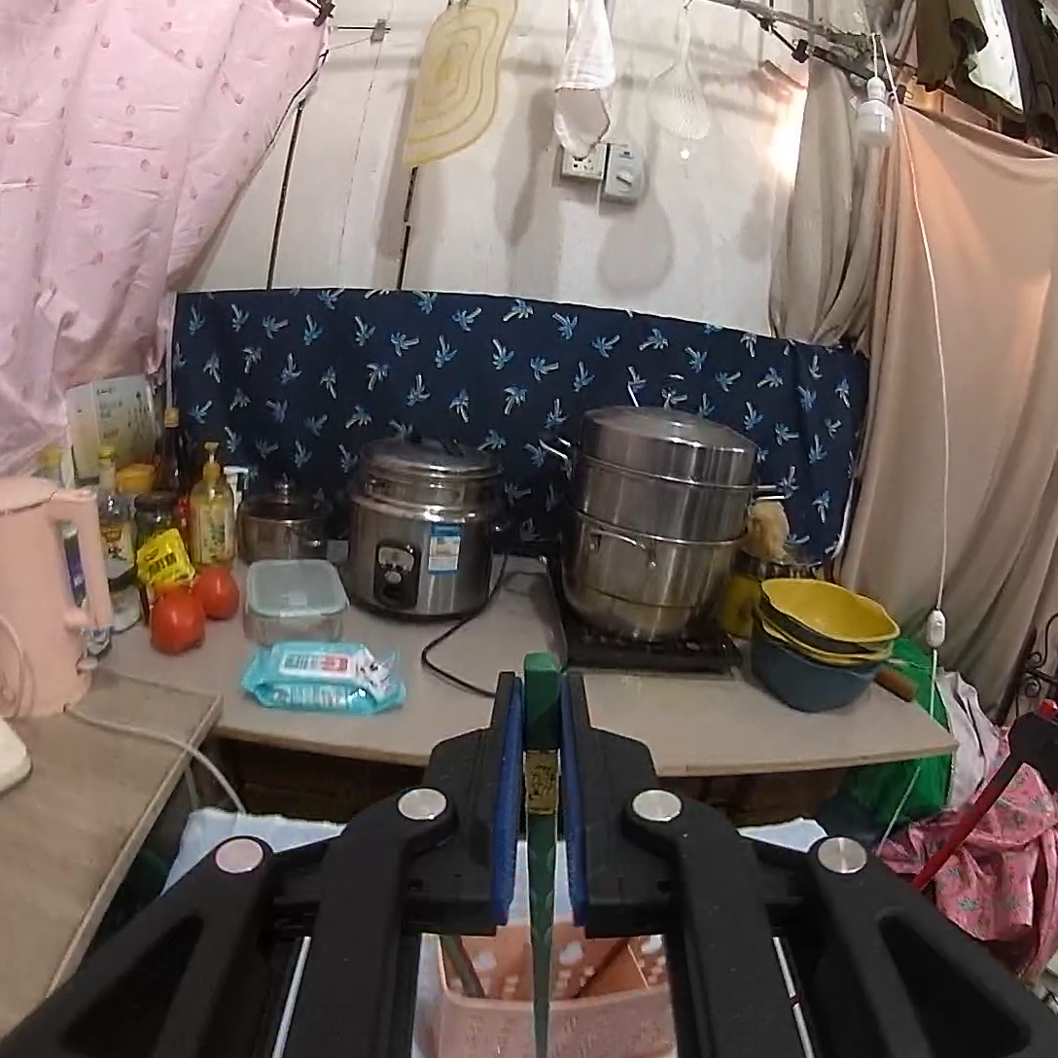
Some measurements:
The depth of the rice cooker relative to the pink kettle, from the camera's perspective: farther.
Toward the blue patterned cloth at x=293, y=376, the steel steamer pot at x=660, y=482 needs a camera-frame move of 64.6 cm to the left, 23.5 cm up and 26.5 cm forward.
In image terms, the vertical direction the pink utensil basket at x=622, y=1026 must move to reach the pink kettle is up.
The horizontal direction the steel steamer pot at x=660, y=482 must move in the image to reach the rice cooker is left.
compared to the rice cooker, the pink utensil basket at x=622, y=1026 is more to the right in this shot.
